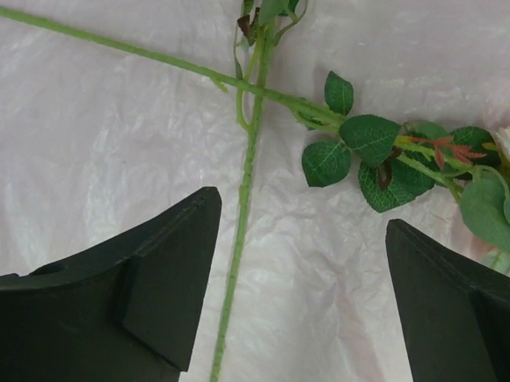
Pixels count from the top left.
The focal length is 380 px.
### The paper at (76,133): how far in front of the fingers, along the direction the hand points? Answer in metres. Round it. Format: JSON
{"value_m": 0.10}

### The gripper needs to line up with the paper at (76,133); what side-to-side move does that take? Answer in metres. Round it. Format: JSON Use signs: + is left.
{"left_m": 0.15}

